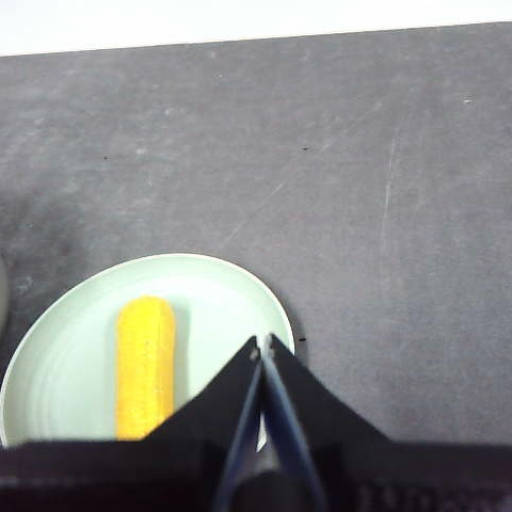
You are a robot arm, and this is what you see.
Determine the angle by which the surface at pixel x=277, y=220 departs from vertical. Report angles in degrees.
90
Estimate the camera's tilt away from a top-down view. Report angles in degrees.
43
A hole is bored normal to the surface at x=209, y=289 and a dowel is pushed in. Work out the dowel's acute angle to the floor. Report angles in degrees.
62
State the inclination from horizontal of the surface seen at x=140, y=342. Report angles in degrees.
4
